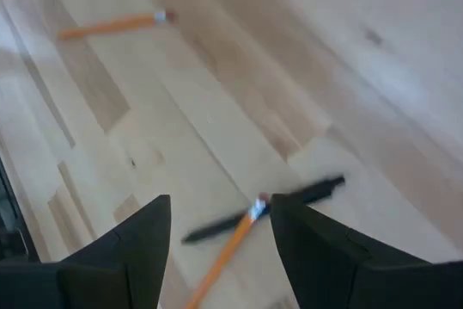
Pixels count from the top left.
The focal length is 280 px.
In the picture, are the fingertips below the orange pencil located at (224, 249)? no
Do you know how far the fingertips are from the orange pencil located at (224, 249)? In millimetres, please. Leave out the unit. 135
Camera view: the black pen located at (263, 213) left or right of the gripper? right
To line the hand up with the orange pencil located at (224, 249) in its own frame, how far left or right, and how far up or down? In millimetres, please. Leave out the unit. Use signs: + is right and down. (14, 97)
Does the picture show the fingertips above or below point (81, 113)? below
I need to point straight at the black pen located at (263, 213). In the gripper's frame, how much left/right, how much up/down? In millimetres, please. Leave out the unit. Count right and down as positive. (44, 64)
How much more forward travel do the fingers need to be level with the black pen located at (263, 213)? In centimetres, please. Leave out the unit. 9.5
